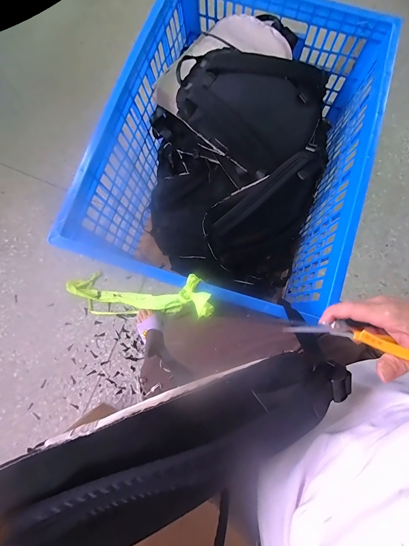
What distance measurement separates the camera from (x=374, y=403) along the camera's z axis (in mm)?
297

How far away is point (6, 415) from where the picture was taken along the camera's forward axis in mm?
1023

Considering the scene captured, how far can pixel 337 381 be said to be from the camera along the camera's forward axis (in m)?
0.275

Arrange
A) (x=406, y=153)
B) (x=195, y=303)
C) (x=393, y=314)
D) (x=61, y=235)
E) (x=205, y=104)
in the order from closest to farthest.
(x=393, y=314)
(x=195, y=303)
(x=61, y=235)
(x=205, y=104)
(x=406, y=153)

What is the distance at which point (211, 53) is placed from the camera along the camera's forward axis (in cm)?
70.5

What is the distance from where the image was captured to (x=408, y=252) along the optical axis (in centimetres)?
96.6

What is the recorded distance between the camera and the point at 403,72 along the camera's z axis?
3.606ft

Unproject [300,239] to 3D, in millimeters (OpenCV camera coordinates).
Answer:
(345, -120, 902)

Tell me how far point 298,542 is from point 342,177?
73.5 centimetres

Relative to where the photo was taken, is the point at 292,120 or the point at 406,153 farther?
the point at 406,153

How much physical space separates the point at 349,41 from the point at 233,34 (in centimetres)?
34.2

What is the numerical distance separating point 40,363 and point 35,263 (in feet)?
1.198

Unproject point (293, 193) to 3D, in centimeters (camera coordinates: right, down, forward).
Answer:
(26.5, -23.6, 74.2)

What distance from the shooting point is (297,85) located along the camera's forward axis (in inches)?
29.30

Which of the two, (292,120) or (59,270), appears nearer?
(292,120)

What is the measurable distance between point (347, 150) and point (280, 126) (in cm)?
20.9

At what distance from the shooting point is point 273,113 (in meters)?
0.688

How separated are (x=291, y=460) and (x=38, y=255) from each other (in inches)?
42.74

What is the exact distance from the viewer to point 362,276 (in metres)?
0.966

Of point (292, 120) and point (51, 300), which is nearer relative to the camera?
point (292, 120)

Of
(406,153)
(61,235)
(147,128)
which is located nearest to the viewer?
(61,235)

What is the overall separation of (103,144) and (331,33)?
2.348 ft

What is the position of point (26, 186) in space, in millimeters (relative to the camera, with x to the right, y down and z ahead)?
(-716, -358, 1115)
